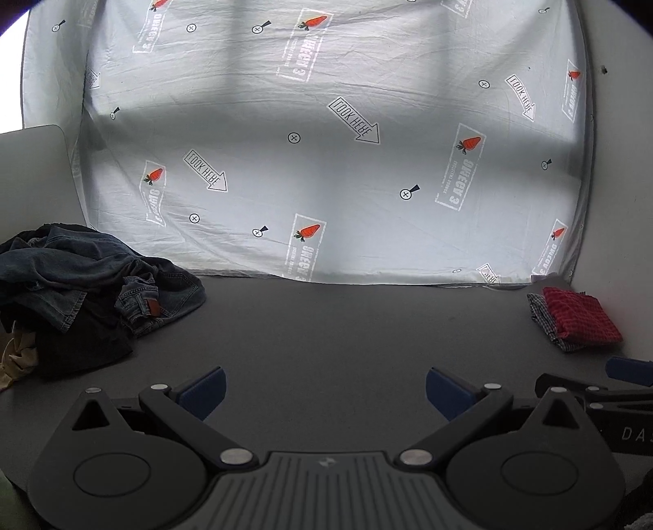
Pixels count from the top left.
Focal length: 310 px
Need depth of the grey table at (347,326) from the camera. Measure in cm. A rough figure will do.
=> About 70 centimeters.
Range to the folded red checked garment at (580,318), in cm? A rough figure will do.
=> About 60 centimeters.
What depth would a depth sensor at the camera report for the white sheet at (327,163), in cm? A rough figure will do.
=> About 70 centimeters.
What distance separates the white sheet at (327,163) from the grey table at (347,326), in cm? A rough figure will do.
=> About 40 centimeters.
